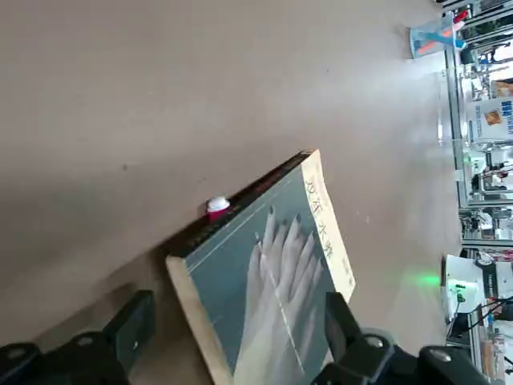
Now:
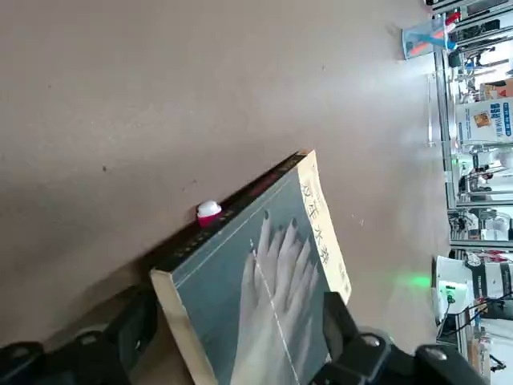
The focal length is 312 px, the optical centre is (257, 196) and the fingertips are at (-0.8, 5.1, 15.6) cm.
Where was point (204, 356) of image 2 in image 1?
[214, 336]
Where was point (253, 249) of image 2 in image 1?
[259, 241]
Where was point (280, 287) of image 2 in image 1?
[285, 277]
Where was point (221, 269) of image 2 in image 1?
[229, 258]
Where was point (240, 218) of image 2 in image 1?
[247, 212]
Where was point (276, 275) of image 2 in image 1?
[281, 266]
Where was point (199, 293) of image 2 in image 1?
[210, 278]
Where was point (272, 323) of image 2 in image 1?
[276, 310]
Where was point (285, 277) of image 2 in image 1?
[289, 268]
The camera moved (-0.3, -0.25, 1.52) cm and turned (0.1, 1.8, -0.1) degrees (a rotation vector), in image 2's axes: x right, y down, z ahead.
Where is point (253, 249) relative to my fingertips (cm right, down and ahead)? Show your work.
Same point in image 1: (259, 241)
Lens distortion: small
Corrected for the turn = (259, 241) rotated by (-0.1, -1.8, 0.1) degrees = (249, 242)
Disparity in y = 242 - 249 = -7 px, too small to triangulate
Depth ≈ 19.1 cm
Right of the camera = (x - centre x) * depth / focal length = (253 - 257) * 19.1 / 312 = -0.2 cm
Down from the camera = (y - centre y) * depth / focal length = (249 - 196) * 19.1 / 312 = 3.2 cm
Offset = (right, down, depth) - fingertips = (-0.2, 3.2, 19.1) - (-0.8, 5.1, 15.6) = (0.6, -1.9, 3.5) cm
Would the fingertips close on that exact spot? no
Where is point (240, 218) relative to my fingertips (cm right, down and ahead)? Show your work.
Same point in image 1: (247, 212)
Lens distortion: small
Corrected for the turn = (247, 212) rotated by (-0.1, -1.8, 0.1) degrees = (237, 213)
Disparity in y = 213 - 218 = -5 px, too small to triangulate
Depth ≈ 18.2 cm
Right of the camera = (x - centre x) * depth / focal length = (240 - 257) * 18.2 / 312 = -1.0 cm
Down from the camera = (y - centre y) * depth / focal length = (218 - 196) * 18.2 / 312 = 1.3 cm
Offset = (right, down, depth) - fingertips = (-1.0, 1.3, 18.2) - (-0.8, 5.1, 15.6) = (-0.2, -3.8, 2.6) cm
Would the fingertips close on that exact spot? no
